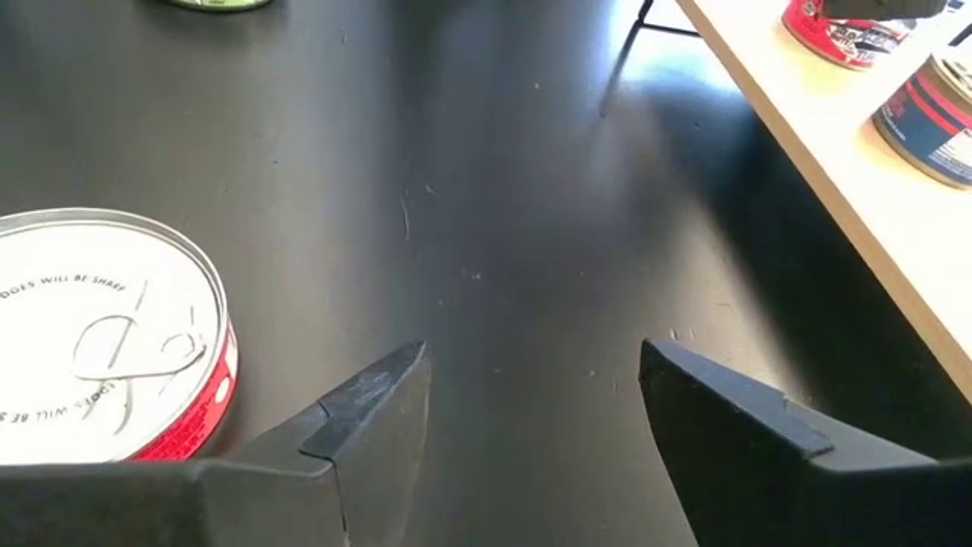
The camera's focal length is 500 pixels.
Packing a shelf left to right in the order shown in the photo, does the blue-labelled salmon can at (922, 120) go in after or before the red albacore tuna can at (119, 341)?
after
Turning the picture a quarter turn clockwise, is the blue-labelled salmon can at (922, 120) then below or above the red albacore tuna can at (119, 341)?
below
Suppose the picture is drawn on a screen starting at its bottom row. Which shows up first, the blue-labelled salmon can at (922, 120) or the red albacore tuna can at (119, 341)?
the red albacore tuna can
